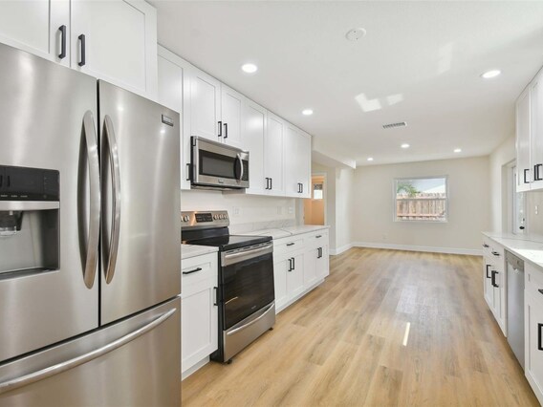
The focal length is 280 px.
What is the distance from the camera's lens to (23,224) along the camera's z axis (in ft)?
3.35

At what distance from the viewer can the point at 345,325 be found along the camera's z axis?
2.91m

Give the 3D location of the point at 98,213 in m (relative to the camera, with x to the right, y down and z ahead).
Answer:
(-0.70, 0.04, 1.15)

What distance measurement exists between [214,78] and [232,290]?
6.25ft

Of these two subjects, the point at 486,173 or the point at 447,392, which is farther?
the point at 486,173

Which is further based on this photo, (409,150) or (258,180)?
(409,150)

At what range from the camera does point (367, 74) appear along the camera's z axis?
2.54 m

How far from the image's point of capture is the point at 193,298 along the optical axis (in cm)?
196

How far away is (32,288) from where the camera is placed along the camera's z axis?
974 millimetres

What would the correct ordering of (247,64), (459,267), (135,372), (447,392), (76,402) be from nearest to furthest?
(76,402) → (135,372) → (447,392) → (247,64) → (459,267)

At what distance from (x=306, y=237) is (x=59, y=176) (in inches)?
120

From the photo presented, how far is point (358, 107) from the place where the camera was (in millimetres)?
3376

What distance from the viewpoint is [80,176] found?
1.11 meters

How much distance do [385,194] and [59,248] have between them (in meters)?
7.74

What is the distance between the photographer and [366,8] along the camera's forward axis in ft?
5.59

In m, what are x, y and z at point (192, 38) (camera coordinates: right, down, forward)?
(-0.57, -1.20, 2.05)

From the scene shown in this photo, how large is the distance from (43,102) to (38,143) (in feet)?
0.50

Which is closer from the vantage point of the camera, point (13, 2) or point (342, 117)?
point (13, 2)

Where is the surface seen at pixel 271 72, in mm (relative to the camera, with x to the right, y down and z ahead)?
(-4, -1177, 2530)

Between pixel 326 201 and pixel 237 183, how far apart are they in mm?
4266

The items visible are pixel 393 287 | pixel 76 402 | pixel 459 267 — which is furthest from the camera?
pixel 459 267

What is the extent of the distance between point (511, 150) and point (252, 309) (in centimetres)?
482

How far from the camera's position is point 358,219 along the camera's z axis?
8.09 m
